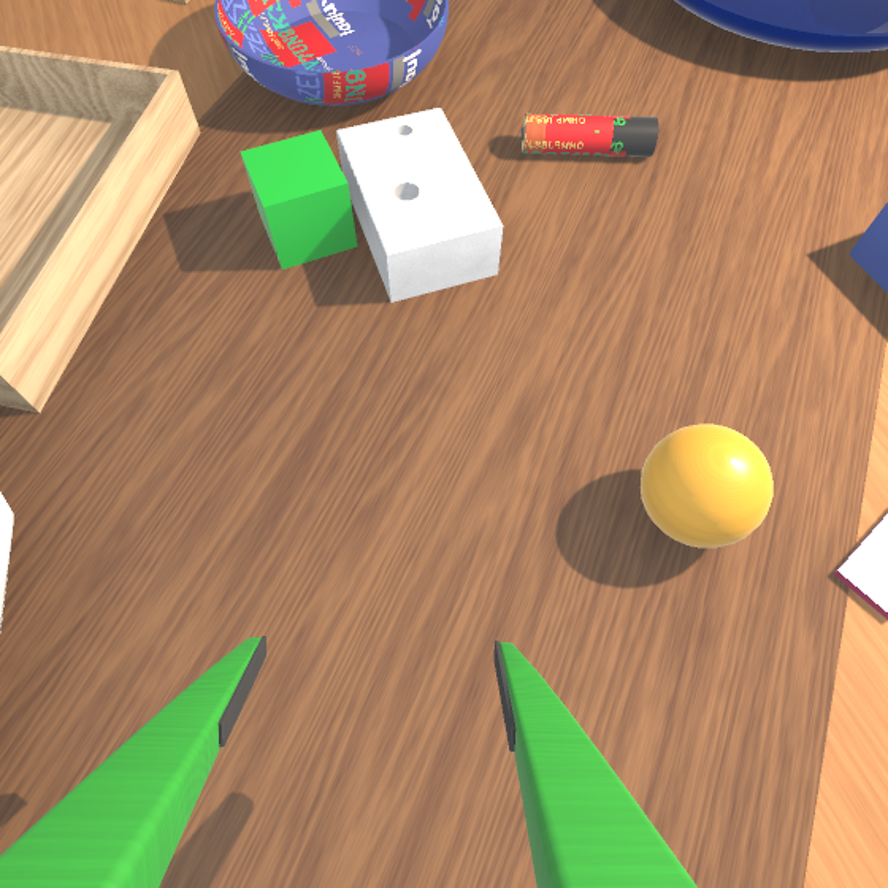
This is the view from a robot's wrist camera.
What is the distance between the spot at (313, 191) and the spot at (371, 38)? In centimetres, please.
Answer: 16
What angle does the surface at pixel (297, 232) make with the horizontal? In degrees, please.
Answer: 90
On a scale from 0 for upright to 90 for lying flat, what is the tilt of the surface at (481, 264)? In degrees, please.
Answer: 0
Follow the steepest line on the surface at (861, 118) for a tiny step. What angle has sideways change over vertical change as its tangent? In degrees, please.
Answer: 90
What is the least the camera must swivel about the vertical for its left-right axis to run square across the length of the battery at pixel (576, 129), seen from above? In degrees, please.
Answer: 89
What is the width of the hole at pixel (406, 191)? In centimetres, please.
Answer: 1
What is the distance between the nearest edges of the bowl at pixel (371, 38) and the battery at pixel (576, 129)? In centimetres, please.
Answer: 6
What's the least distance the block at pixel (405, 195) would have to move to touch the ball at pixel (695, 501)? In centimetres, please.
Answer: 11
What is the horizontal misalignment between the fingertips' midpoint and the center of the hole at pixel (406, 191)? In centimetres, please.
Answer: 20
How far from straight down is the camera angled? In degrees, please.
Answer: 28
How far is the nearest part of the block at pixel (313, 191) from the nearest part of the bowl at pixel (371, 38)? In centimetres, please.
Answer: 4
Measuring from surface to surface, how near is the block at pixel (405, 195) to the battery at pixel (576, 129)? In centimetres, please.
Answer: 4
